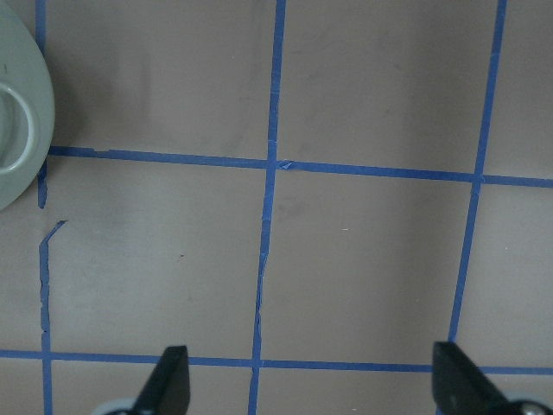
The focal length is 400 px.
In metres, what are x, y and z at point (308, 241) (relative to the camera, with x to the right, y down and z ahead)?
(0.030, 0.042, 0.459)

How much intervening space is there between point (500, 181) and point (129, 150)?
41.8cm

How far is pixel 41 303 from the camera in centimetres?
45.3

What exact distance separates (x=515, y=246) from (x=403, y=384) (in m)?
0.217

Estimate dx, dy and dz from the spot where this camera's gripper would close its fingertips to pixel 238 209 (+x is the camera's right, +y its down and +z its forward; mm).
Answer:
(-59, -55, 288)

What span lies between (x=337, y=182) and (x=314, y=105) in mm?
88

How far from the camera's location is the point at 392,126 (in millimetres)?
441

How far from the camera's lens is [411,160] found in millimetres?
449

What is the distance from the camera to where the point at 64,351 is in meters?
0.466

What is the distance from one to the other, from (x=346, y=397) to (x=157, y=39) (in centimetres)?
46.8

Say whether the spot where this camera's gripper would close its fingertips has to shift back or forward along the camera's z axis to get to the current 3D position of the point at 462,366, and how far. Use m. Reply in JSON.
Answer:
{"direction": "back", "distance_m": 0.035}

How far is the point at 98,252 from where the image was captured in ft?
1.464

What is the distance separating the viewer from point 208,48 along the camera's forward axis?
0.415 metres

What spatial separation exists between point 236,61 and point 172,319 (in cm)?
29.9

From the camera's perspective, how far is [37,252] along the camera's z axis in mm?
442

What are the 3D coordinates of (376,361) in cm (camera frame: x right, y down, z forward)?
(11.6, 19.3, 49.2)

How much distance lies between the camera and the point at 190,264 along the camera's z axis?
456 mm

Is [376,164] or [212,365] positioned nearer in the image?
[376,164]

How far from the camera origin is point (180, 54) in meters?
0.414

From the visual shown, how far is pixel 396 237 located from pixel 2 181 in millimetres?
412

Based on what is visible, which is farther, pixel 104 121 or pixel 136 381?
pixel 136 381

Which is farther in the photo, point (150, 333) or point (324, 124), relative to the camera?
point (150, 333)

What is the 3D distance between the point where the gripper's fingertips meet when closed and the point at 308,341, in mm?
339

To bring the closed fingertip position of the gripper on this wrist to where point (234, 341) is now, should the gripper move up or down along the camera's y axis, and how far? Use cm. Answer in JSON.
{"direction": "down", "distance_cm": 10.2}

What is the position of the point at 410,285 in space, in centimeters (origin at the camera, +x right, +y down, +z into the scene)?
(15.4, 9.6, 47.6)
